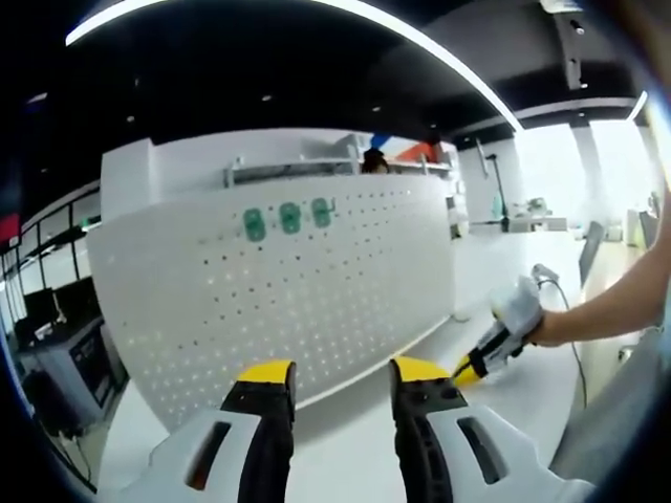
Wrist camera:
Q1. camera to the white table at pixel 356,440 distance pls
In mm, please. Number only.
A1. 237

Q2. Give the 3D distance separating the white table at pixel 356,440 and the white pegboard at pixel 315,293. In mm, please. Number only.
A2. 237

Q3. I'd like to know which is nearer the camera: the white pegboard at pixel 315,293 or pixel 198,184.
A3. white pegboard at pixel 315,293

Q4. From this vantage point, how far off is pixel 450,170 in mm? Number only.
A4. 3984

